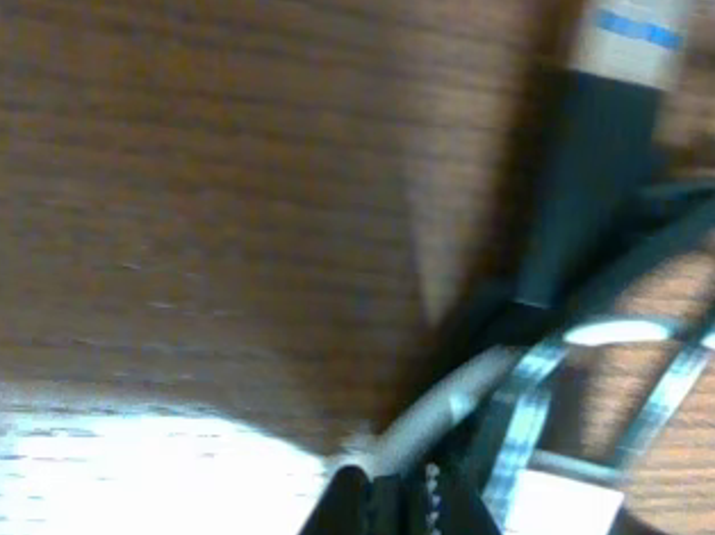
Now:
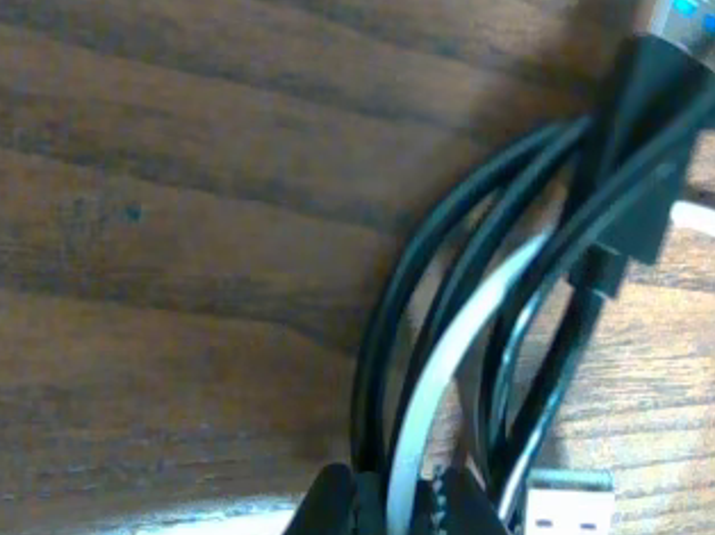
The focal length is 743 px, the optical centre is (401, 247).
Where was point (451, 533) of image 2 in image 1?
on the gripper
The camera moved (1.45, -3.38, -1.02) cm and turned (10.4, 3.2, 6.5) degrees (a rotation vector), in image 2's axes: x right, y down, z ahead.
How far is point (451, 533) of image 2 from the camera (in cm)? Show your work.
Match in image 1: it moves with the camera, so can't triangulate
Depth by eye ≈ 7.4 cm
